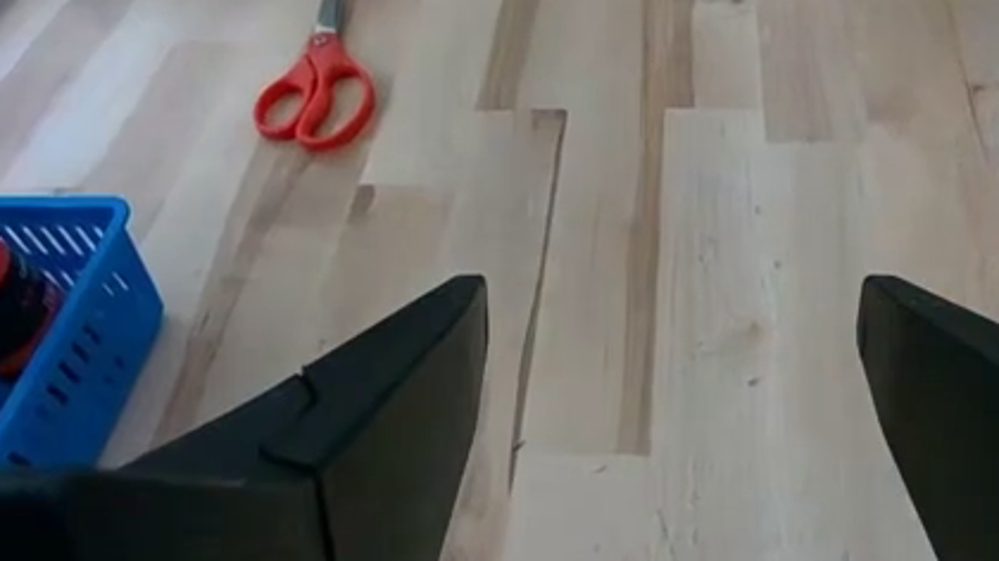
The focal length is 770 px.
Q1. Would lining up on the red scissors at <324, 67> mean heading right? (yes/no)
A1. No

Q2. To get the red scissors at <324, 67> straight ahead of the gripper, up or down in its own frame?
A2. Down

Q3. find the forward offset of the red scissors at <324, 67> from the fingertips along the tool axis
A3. 27.3 centimeters

